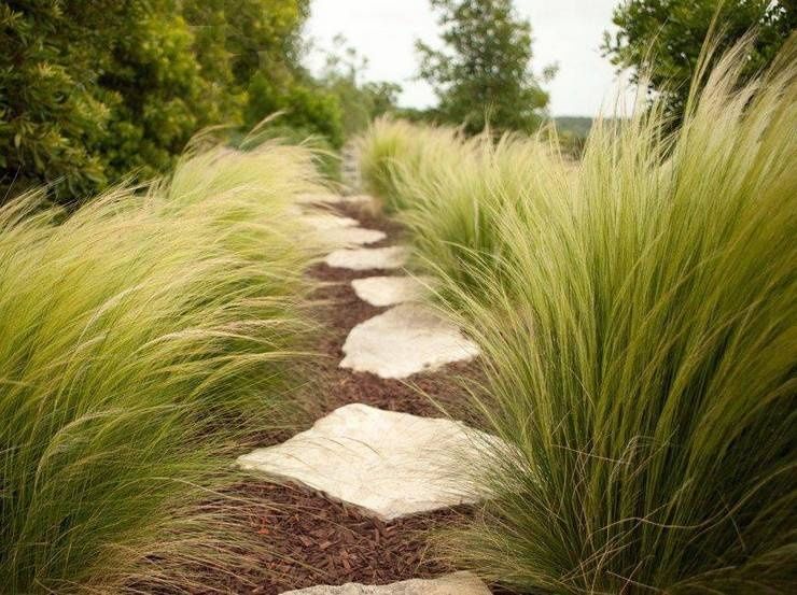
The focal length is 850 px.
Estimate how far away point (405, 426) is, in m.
1.661
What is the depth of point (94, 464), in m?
1.147
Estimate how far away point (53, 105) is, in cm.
182.4
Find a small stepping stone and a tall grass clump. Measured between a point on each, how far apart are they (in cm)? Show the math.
Small stepping stone: pixel (380, 459), depth ≈ 153.4 cm
Tall grass clump: pixel (647, 356), depth ≈ 110.0 cm
Gap in the image plane ≈ 41.7 cm
Depth gap = 153.4 − 110.0 = 43.4 cm
Total distance = √(gap in the image plane² + depth gap²) = √(41.7² + 43.4²) = 60.2 cm
